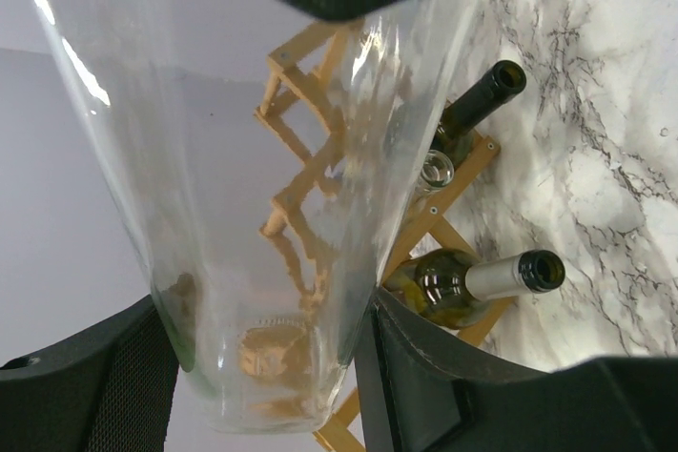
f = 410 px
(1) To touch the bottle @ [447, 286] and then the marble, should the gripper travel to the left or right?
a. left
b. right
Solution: b
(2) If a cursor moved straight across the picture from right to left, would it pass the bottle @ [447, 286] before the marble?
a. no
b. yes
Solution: a
